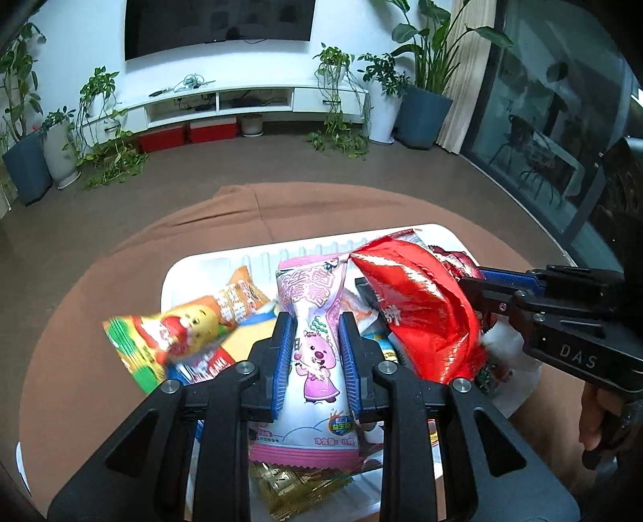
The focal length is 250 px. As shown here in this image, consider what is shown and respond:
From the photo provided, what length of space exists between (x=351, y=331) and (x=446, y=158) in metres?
2.275

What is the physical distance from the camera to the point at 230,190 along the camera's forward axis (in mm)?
287

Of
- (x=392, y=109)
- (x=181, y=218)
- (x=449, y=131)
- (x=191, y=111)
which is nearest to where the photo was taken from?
(x=181, y=218)

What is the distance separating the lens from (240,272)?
6.89 inches

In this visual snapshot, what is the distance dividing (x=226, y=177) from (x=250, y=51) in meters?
1.023

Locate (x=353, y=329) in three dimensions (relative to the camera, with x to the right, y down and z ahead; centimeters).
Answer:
(1.8, 3.2, 10.5)

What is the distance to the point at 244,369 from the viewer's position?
78 mm

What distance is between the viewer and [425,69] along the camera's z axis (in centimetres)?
136.7

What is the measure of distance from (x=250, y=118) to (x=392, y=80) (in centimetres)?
104.5

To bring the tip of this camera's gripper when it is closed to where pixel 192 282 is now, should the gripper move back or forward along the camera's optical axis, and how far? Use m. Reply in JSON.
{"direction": "forward", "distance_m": 0.039}

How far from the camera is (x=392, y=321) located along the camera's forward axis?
0.461 ft

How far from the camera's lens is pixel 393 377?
73 millimetres

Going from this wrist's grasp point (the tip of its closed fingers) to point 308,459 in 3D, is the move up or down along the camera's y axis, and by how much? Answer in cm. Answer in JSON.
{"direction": "down", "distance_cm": 4.4}

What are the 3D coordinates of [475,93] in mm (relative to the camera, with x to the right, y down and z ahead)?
(1449, -1463, 1497)

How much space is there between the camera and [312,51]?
4.416 ft

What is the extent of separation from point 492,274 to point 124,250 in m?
0.327

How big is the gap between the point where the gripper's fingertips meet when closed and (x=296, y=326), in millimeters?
19

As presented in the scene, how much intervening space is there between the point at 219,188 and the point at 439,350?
1.199m

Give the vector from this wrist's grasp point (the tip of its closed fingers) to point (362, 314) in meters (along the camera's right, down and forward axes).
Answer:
(0.030, -0.001, 0.015)

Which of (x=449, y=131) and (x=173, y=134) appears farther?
(x=449, y=131)

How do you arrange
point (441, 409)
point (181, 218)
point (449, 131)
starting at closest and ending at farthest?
point (441, 409) → point (181, 218) → point (449, 131)

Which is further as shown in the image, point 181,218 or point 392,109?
point 392,109

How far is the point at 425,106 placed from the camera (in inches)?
57.87

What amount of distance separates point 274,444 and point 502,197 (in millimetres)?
2273

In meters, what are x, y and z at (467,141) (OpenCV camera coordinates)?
(1.533, -1.157, 1.933)

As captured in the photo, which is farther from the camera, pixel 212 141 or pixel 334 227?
pixel 212 141

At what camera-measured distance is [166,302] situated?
0.148 m
